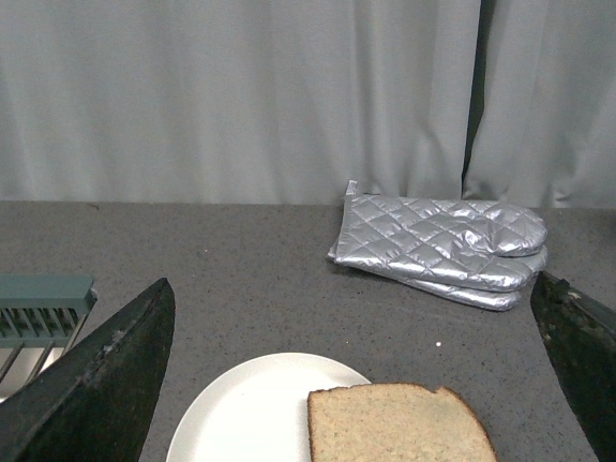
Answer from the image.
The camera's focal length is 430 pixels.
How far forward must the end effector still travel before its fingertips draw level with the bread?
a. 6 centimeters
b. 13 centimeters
b
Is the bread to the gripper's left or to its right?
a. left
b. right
b
